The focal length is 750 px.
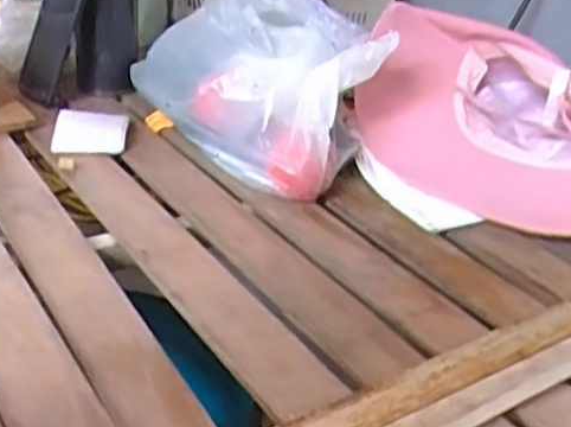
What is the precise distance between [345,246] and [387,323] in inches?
5.11

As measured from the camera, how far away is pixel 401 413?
51.9 cm

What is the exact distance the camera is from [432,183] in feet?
2.958

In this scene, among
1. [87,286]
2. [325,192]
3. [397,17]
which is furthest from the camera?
[397,17]

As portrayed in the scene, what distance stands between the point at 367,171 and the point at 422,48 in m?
0.212

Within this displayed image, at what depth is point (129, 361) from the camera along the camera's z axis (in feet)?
1.747

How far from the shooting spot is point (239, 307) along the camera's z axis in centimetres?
61.0

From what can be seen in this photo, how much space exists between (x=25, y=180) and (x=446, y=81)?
53.7cm

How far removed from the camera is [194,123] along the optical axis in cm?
84.6

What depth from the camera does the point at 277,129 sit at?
769 millimetres

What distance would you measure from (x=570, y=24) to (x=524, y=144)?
0.286 m

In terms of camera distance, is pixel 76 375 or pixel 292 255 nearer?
pixel 76 375

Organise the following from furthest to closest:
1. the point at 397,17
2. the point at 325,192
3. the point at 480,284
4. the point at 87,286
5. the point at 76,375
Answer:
1. the point at 397,17
2. the point at 325,192
3. the point at 480,284
4. the point at 87,286
5. the point at 76,375

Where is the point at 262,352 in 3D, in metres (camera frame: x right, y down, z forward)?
(-0.017, 0.104, 0.561)

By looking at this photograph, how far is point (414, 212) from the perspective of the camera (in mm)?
777

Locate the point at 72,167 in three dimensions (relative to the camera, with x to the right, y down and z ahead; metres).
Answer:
(-0.221, -0.047, 0.772)

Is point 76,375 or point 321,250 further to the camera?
point 321,250

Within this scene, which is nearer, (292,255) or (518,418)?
(518,418)

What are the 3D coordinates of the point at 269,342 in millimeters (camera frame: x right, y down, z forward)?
(-12, 99, 576)

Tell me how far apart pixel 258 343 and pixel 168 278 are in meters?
0.107

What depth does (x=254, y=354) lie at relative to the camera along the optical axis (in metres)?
0.559

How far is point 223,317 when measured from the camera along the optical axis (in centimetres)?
58.6

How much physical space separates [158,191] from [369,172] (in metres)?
0.250
